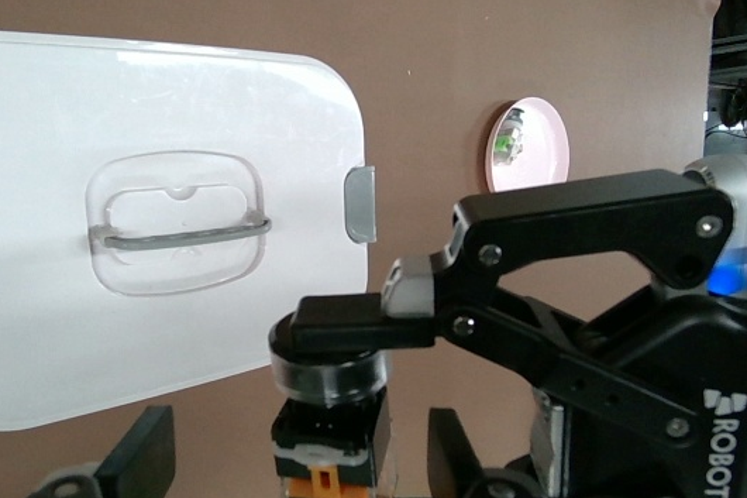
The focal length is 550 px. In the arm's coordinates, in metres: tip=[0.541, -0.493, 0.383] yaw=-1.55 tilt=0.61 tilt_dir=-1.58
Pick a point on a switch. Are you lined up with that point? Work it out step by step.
Switch: pixel (333, 459)
Spot straight below the gripper: (300, 447)
Error right in the picture: about -0.002 m
Error up in the picture: about 0.005 m, ignoring height (the point only appears below the landing spot because of the viewpoint)
Picture right, in the arm's axes = (cos(yaw), sin(yaw)) = (cos(-1.55), sin(-1.55)) = (0.021, -1.000)
Picture up, in the arm's axes = (-sin(yaw), cos(yaw)) = (1.000, 0.021)
Move = error right * picture right + error up * picture up = -0.002 * (0.021, -1.000) + 0.005 * (1.000, 0.021) = (0.005, 0.002) m
Target = tip + move = (0.541, -0.493) + (0.005, 0.002) = (0.546, -0.491) m
Distance to move = sqrt(0.005^2 + 0.002^2) = 0.005 m
Lined up (within 0.02 m)? 0.005 < 0.02, so yes
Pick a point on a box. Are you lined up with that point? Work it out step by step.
Box: pixel (90, 178)
Spot straight below the gripper: (300, 447)
Error right in the picture: about -0.008 m
Error up in the picture: about 0.085 m
Picture right, in the arm's axes = (cos(yaw), sin(yaw)) = (cos(-1.55), sin(-1.55)) = (0.021, -1.000)
Picture up, in the arm's axes = (-sin(yaw), cos(yaw)) = (1.000, 0.021)
Move = error right * picture right + error up * picture up = -0.008 * (0.021, -1.000) + 0.085 * (1.000, 0.021) = (0.085, 0.010) m
Target = tip + move = (0.541, -0.493) + (0.085, 0.010) = (0.626, -0.483) m
Distance to move = sqrt(0.085^2 + 0.010^2) = 0.086 m
Lined up (within 0.02 m)? 0.086 >= 0.02, so no
